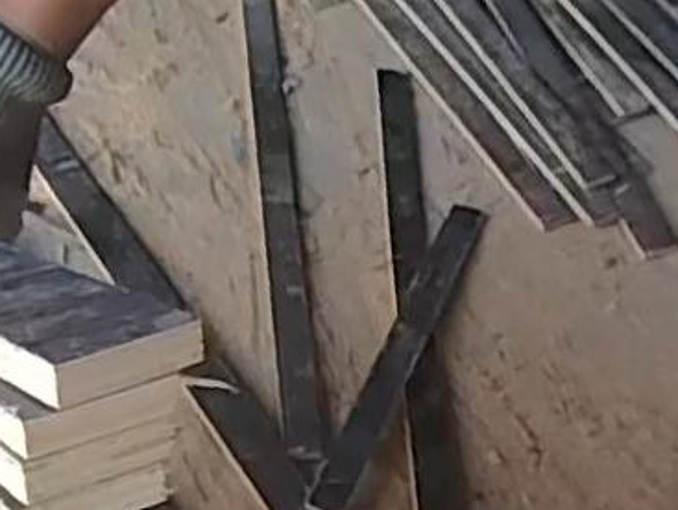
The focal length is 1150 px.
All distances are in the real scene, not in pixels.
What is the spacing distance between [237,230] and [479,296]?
37.5cm

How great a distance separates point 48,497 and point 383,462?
4.121 feet

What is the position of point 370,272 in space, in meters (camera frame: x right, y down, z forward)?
(0.045, 0.027, 1.753)

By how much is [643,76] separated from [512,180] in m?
0.329

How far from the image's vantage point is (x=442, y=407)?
5.272 feet

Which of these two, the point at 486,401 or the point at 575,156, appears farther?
the point at 575,156

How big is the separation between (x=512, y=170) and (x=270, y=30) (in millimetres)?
536

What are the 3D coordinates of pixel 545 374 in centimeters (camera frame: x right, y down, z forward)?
(28.8, 17.1, 168.0)

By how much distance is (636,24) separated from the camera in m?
2.152

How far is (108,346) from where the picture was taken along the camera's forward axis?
11.80 inches

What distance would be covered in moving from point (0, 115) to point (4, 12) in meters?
0.038

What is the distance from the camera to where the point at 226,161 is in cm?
187.1

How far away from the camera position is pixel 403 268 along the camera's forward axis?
1.753m

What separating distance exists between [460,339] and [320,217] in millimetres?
306

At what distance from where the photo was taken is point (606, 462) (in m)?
1.608

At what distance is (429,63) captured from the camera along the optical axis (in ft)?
6.755

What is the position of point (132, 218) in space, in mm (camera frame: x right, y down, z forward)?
(-315, -56, 1736)

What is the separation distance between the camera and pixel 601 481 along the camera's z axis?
1594mm

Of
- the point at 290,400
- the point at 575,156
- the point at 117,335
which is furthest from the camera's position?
the point at 575,156

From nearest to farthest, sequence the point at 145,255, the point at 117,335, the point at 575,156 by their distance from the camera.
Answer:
the point at 117,335 < the point at 145,255 < the point at 575,156

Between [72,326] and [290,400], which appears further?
[290,400]

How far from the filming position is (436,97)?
6.648 feet
